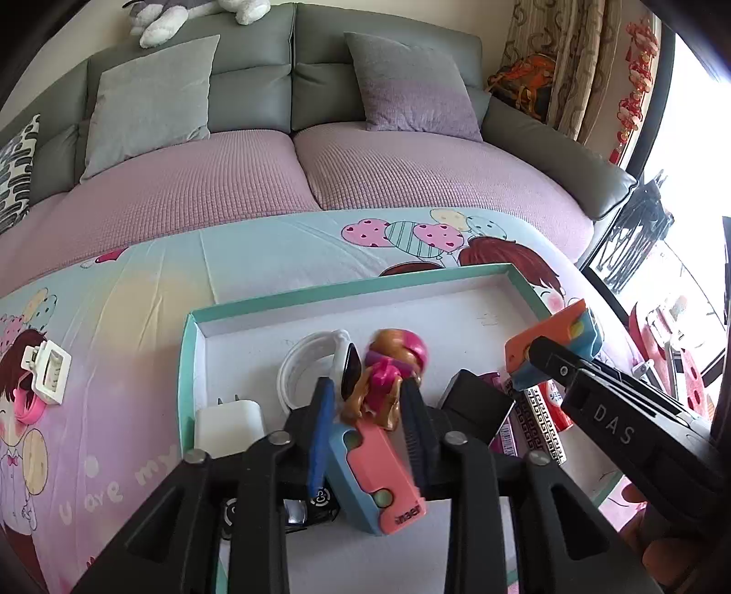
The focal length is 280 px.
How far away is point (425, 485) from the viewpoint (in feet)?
0.21

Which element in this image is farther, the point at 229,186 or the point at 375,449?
the point at 229,186

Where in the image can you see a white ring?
(311, 361)

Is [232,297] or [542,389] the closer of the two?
[542,389]

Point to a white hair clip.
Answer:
(48, 370)

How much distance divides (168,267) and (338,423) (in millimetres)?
231

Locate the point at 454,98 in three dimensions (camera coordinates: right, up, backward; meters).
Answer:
(0.277, 0.665, -0.642)

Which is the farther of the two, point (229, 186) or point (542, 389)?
point (229, 186)

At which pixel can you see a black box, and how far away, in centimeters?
(475, 402), 15.1 centimeters

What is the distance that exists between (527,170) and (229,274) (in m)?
0.80

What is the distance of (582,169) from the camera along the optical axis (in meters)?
0.59

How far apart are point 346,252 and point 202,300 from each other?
0.14 metres

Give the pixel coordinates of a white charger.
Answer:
(229,425)

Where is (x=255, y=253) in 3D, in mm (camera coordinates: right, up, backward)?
(-108, 61, -260)

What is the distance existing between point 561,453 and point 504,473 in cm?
13.4

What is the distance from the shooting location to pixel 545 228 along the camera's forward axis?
513 millimetres

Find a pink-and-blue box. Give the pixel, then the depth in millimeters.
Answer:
(375,475), 132 millimeters

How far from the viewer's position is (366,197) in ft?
1.34

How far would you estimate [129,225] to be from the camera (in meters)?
0.29

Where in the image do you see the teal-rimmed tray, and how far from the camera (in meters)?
[320,293], 0.203 meters

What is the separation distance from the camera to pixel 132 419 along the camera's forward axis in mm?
142

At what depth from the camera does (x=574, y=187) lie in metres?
0.61

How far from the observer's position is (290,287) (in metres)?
0.23
